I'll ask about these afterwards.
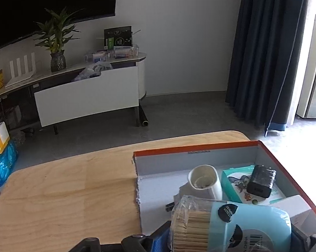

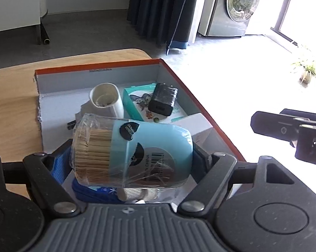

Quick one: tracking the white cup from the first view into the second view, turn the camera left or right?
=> Left.
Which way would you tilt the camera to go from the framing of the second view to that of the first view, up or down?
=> Up.
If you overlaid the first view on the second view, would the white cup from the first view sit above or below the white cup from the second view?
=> Below.
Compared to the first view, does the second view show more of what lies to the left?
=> No.
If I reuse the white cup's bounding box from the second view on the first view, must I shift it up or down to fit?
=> Down.
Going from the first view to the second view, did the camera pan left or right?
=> Right.
